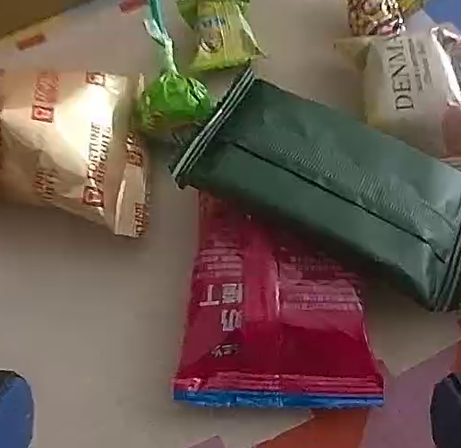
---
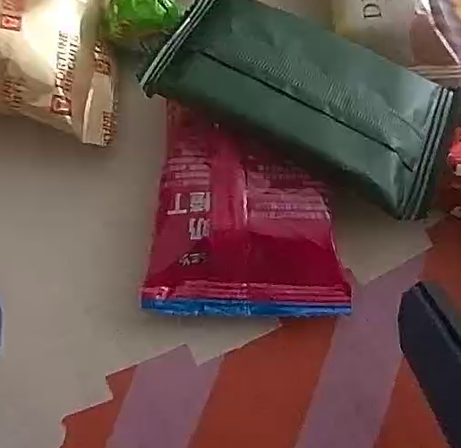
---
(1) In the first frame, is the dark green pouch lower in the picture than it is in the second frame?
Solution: Yes.
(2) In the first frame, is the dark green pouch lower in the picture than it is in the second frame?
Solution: Yes.
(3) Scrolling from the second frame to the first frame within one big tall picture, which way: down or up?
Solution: Up.
